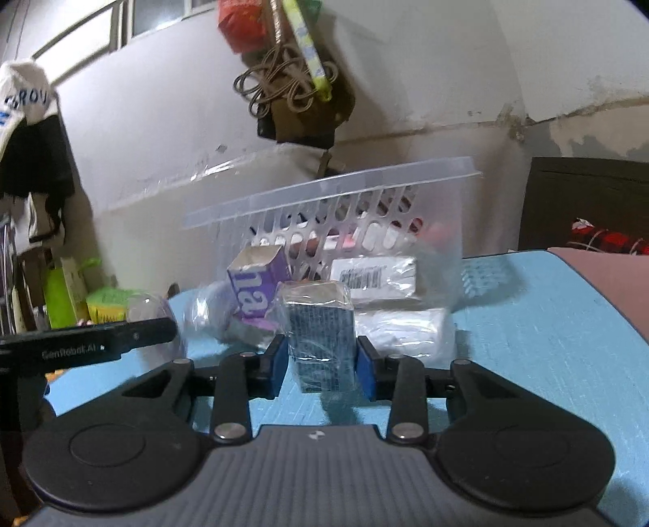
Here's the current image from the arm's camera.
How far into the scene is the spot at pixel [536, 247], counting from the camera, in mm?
Around 914 mm.
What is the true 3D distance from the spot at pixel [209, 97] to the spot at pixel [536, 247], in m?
Around 1.290 m.
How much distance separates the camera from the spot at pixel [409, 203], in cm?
Around 20.3 cm.
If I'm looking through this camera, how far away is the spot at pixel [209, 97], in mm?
Around 874 mm.
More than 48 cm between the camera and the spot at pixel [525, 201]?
Yes.
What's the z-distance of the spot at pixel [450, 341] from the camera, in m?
Around 0.162 m.
